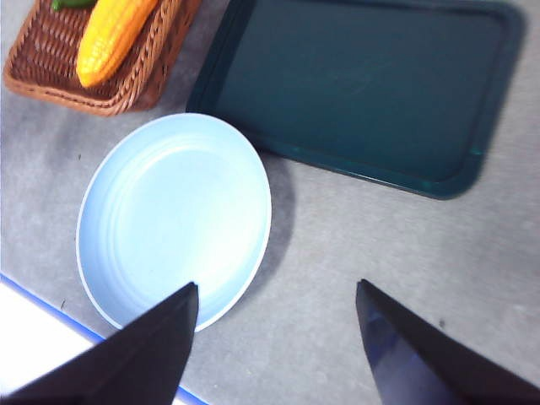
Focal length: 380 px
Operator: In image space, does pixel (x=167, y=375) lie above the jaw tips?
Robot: No.
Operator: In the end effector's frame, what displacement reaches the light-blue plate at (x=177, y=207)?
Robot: Left 9.5 cm, then down 6.4 cm, then forward 23.2 cm.
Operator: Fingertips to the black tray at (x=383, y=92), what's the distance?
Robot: Approx. 24.0 cm.
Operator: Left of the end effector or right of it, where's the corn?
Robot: Left.
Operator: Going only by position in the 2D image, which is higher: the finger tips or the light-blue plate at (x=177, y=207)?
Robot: The light-blue plate at (x=177, y=207).
